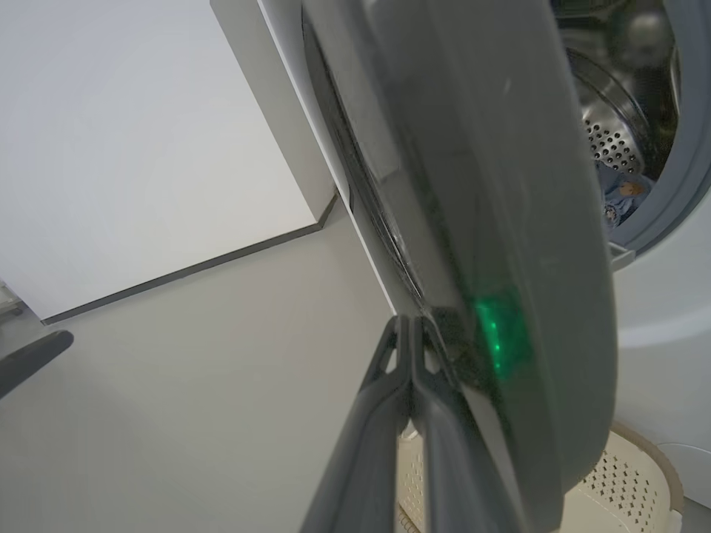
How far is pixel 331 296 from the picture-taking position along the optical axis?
1.083 m

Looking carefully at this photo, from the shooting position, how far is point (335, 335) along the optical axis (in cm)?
92.2

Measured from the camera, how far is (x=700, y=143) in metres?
0.197

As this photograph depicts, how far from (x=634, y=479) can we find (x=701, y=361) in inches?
6.31

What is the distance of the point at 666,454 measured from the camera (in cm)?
32.6

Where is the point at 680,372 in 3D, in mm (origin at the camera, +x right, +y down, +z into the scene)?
(275, 91, 271)

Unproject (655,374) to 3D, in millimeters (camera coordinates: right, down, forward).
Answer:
(269, 98, 291)

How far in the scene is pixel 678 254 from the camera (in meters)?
0.240

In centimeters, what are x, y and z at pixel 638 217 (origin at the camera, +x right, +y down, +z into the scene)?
(21.6, -3.8, 25.0)

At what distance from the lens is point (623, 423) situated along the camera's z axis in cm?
35.2

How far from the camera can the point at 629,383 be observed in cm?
31.7

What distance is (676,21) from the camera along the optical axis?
0.175 metres

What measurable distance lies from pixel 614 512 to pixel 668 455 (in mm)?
98

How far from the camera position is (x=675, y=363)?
0.885ft
